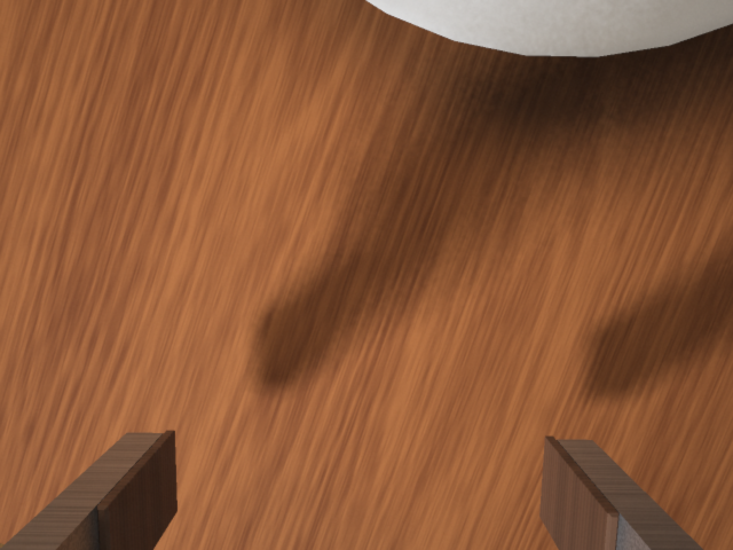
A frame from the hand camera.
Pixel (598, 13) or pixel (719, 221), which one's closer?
pixel (598, 13)

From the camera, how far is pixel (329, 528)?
approximately 14.6 cm

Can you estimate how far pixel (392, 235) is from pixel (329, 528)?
approximately 9.1 cm

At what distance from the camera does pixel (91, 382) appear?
approximately 14.3 cm

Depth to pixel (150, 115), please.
approximately 13.6 cm

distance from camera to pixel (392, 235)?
approximately 13.9 cm

